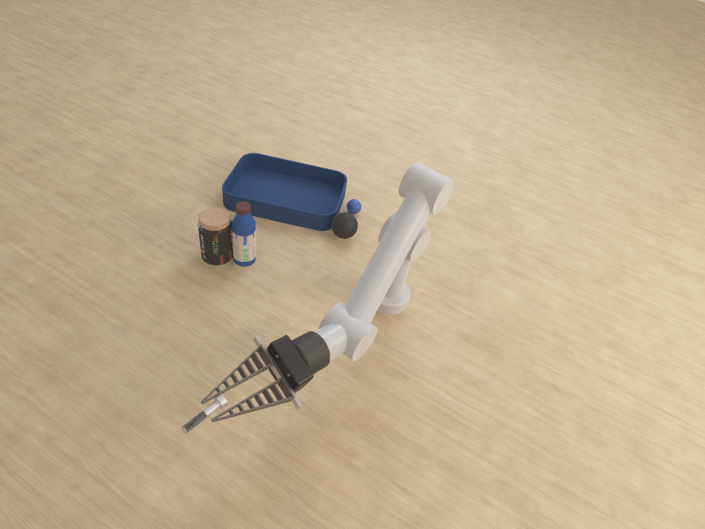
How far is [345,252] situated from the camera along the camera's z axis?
1.174 meters

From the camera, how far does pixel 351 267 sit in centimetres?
114.0

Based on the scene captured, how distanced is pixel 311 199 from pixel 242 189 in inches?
7.38

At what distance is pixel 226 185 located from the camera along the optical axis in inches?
48.83

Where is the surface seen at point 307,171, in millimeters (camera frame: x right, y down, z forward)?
(-128, -262, 1350)

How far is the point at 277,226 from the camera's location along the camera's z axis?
121.0 cm

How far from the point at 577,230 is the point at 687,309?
33.5cm

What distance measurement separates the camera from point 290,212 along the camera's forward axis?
1196 mm

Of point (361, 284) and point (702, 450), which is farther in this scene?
point (702, 450)

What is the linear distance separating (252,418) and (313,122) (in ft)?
3.534

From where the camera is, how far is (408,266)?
984 mm

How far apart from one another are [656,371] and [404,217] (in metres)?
0.673

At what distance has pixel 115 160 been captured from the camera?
1314mm

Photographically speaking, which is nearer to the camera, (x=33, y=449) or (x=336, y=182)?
(x=33, y=449)

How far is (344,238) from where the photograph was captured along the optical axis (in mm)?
1190

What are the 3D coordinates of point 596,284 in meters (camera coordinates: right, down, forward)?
(0.621, 0.051, 1.219)

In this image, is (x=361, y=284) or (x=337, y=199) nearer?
(x=361, y=284)
